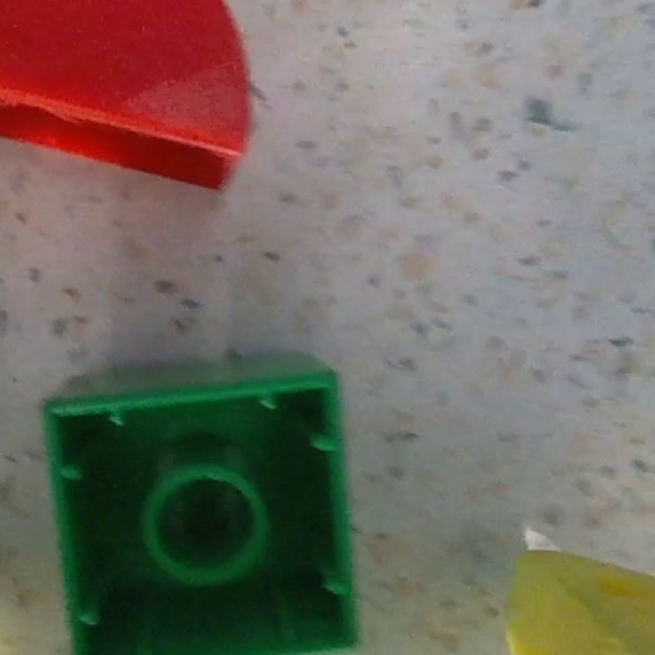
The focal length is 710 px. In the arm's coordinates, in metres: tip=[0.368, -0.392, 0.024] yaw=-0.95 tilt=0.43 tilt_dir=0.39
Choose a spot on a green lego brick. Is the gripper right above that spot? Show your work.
Green lego brick: pixel (202, 498)
Spot straight below the gripper: (245, 585)
Offset right in the image ≈ -0.006 m
Offset up in the image ≈ 0.013 m
Image right, in the arm's axes = (cos(yaw), sin(yaw)) = (cos(-0.95), sin(-0.95)) = (0.582, -0.813)
Image up, in the arm's axes = (-sin(yaw), cos(yaw)) = (0.813, 0.582)
Move = offset right × image right + offset up × image up = -0.006 × (0.582, -0.813) + 0.013 × (0.813, 0.582) = (0.007, 0.012) m
New position = tip + move = (0.368, -0.392) + (0.007, 0.012) = (0.375, -0.380) m
Distance to move = √(0.007² + 0.012²) = 0.014 m
Lined up (within 0.02 m)? 0.014 < 0.02, so yes
